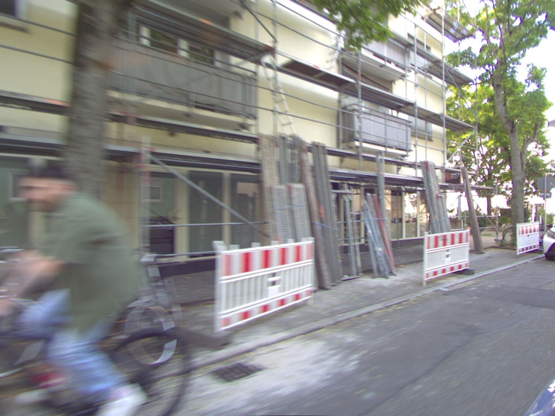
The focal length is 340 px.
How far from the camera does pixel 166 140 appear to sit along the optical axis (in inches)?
294

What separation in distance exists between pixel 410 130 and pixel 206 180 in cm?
785

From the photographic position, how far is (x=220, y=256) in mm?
8191

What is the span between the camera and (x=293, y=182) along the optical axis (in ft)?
21.8

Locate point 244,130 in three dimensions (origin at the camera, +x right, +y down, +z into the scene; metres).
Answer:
(-0.83, -1.89, 8.71)

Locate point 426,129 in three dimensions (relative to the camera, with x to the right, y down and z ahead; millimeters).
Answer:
(6252, -3167, 14233)

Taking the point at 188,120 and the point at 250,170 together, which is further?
the point at 250,170

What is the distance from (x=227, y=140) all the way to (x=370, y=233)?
4.11 metres

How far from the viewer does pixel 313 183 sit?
737 centimetres

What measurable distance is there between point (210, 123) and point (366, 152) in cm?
597

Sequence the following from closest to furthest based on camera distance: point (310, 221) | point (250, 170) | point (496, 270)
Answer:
1. point (310, 221)
2. point (250, 170)
3. point (496, 270)

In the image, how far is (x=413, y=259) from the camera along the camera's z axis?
32.5ft

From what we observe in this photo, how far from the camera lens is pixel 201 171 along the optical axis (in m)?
8.16

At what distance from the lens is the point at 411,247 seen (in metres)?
12.5

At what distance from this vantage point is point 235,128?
844 cm

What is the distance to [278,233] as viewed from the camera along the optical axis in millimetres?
6361

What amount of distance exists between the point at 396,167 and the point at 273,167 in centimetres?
765

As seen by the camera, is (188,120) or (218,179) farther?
(218,179)

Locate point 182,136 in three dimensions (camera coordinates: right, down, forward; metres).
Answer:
(-2.10, -1.52, 7.68)

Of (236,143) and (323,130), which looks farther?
(323,130)

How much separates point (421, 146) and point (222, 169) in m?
9.32

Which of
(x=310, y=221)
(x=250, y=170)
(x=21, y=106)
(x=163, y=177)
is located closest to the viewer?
(x=21, y=106)

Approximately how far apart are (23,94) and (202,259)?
4383 millimetres
